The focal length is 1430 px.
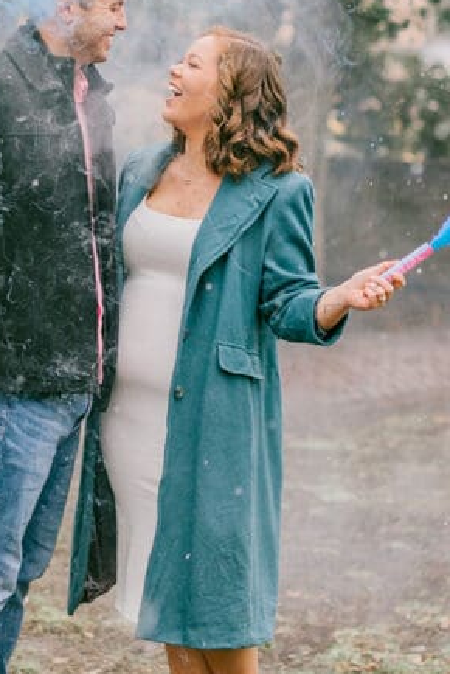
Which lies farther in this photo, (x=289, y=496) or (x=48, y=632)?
(x=289, y=496)

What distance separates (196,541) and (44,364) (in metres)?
0.49

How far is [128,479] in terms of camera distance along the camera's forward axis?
9.91 ft

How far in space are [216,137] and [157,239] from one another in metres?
0.24

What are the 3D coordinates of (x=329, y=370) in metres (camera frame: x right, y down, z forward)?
(0.60, 0.19, 8.24)

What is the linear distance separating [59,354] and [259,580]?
639 millimetres

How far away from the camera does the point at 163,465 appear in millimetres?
2950

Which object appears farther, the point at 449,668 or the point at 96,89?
the point at 449,668

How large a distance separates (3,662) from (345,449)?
12.8 ft

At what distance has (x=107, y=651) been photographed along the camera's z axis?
4.03 meters

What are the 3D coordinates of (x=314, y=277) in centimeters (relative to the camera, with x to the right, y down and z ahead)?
(19, -13, 299)

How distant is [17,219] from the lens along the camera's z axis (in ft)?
9.02

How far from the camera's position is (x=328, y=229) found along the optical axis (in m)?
8.45

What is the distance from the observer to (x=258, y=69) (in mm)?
2913

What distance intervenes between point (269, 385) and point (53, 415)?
490 mm

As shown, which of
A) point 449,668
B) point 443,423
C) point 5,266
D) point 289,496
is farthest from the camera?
point 443,423

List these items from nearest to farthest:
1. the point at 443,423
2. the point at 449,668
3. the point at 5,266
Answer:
the point at 5,266 < the point at 449,668 < the point at 443,423

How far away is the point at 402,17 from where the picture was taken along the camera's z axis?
7897mm

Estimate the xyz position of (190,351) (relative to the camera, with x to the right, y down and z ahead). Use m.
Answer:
(-0.07, 0.03, 2.90)

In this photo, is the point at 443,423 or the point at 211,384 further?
the point at 443,423

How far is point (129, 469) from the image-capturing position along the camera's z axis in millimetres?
3014

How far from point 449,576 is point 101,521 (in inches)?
83.4

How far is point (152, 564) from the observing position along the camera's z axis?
297cm
